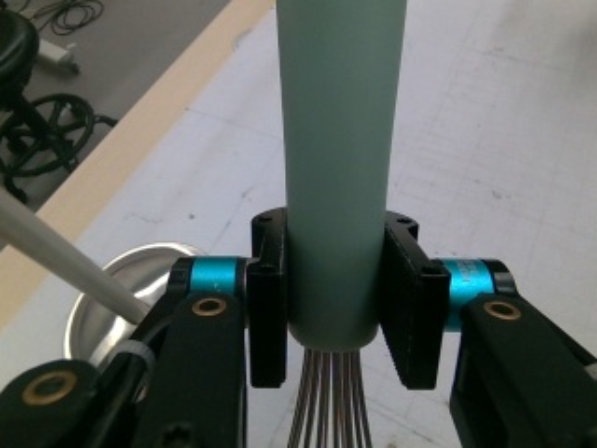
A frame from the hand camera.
1. How far is pixel 38,150 from where the picture was taken?
a) 124 cm
b) 238 cm
a
2. How far is the green handle @ 340,168 from me, looking through this camera?
a) 5 cm
b) 2 cm
c) 3 cm
d) 8 cm
d
3. Find the distance between pixel 260,277 and the camera.
a) 17 cm
b) 8 cm
b
